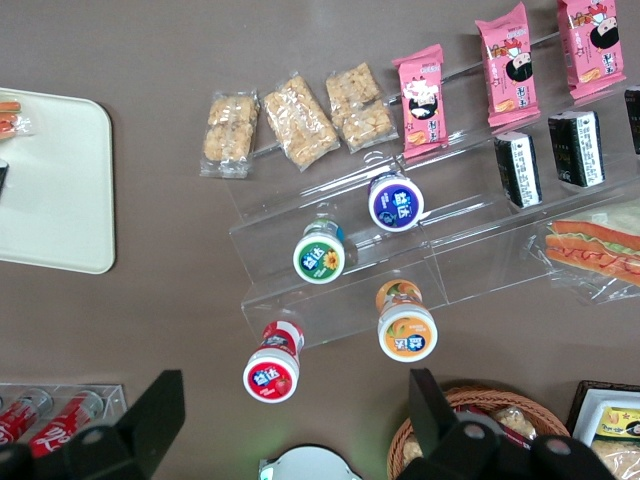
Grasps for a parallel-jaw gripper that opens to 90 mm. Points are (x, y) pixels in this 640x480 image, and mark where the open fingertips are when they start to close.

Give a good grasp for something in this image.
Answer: [[362, 217], [424, 181]]

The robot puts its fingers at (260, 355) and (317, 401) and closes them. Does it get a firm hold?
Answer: No

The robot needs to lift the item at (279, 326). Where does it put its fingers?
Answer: [[241, 352], [308, 374]]

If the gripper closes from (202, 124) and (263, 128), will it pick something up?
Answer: Yes

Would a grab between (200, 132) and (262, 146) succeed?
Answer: Yes

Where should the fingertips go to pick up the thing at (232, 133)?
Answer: [[200, 131], [262, 138]]

